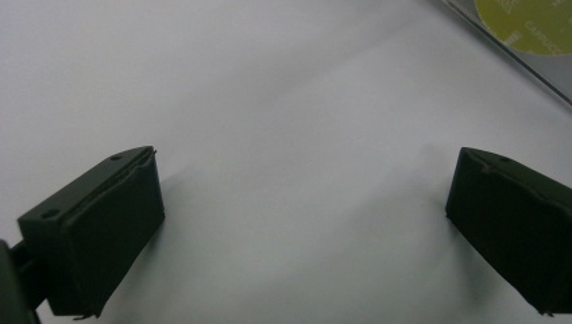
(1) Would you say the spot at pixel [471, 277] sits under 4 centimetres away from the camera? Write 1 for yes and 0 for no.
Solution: 0
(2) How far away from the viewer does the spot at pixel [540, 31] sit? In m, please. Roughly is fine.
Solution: Roughly 0.10 metres
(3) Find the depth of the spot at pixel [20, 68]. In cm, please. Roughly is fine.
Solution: Roughly 11 centimetres
